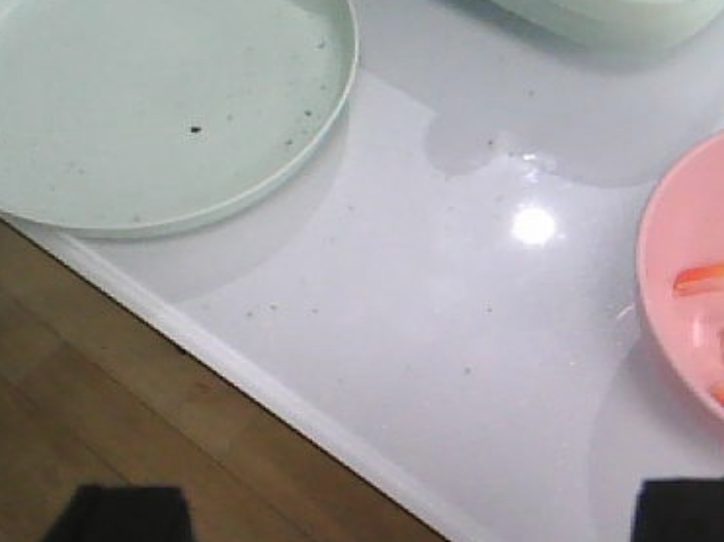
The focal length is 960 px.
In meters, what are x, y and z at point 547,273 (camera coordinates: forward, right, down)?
(0.370, 0.072, 0.001)

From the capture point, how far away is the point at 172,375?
1217 millimetres

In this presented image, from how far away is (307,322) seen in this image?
1.186 feet

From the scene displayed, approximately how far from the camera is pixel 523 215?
1.257 ft

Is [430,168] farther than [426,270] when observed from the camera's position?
Yes

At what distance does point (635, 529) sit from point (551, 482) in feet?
0.74

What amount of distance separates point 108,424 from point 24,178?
0.85 m

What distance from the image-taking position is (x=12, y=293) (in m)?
1.30

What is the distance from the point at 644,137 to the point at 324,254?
0.14 metres

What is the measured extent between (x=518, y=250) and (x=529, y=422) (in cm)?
7.2

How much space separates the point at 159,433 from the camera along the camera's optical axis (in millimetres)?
1178

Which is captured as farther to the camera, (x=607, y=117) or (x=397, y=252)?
(x=607, y=117)

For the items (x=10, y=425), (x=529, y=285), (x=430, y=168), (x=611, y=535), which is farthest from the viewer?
(x=10, y=425)

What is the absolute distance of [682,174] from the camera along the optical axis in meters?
0.32

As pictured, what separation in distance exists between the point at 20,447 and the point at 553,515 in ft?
3.28

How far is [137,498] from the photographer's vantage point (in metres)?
0.12

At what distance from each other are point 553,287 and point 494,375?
4.4cm

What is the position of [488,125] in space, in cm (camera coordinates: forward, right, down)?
(40.7, 5.4, -6.2)

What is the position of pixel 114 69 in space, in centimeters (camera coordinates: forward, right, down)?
(42.6, -10.8, -8.8)

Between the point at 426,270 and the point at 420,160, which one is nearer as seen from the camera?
the point at 426,270

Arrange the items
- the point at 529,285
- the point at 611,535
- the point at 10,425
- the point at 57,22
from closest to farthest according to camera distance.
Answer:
the point at 611,535
the point at 529,285
the point at 57,22
the point at 10,425

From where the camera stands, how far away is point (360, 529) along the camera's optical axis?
1.09 meters

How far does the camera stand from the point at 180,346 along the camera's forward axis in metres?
0.36
